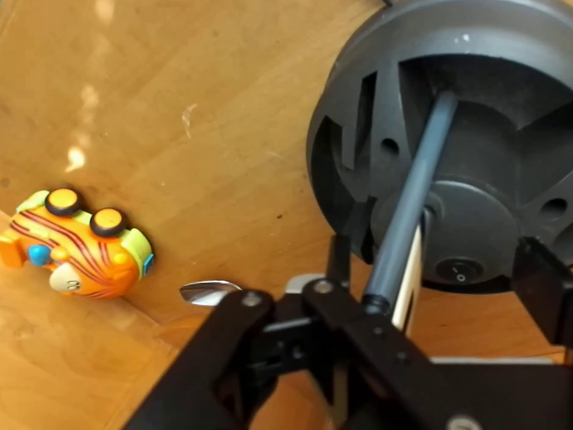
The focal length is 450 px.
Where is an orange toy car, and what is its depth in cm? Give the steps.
Position in the image: (78, 253)
Endpoints: (54, 289), (94, 212)
Size in pixels = sqrt((94 - 54)^2 + (289 - 212)^2) = 87 px
Actual size: about 7.7 cm
Depth = focal length * actual size / size in pixels = 450 * 7.7 / 87 = 39.8 cm
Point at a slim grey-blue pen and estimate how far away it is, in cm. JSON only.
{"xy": [413, 195], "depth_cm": 16.8}
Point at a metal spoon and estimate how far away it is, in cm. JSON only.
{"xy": [207, 292], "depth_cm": 45.1}
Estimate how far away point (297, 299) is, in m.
0.125
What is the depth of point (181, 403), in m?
0.081
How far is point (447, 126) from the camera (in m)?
0.196
